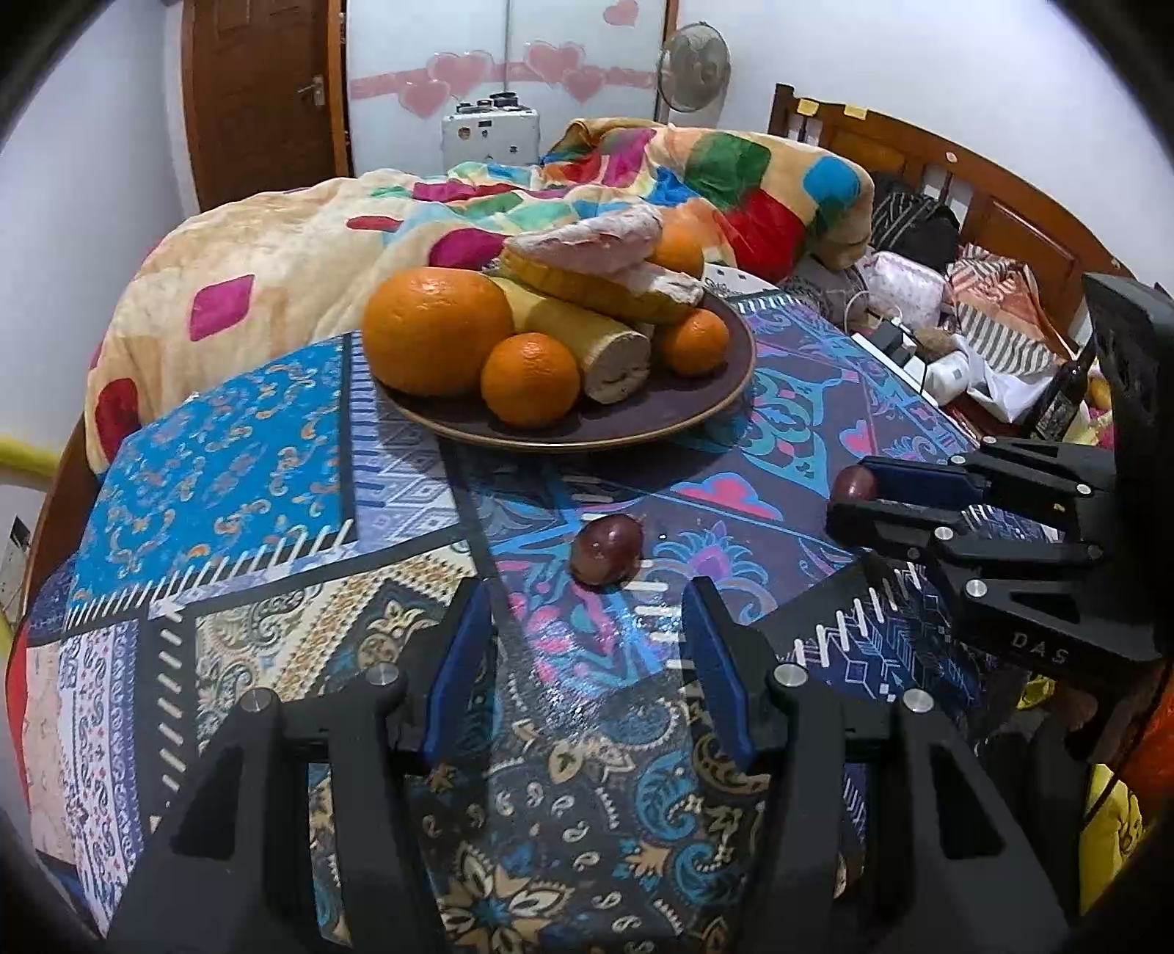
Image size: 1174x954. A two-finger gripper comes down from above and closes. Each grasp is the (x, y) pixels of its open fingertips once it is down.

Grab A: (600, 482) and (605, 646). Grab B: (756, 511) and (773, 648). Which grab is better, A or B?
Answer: A

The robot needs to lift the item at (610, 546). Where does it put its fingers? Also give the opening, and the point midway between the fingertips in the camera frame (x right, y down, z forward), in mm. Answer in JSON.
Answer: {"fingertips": [[608, 499], [608, 620]], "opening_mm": 48, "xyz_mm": [6, 26, 145]}

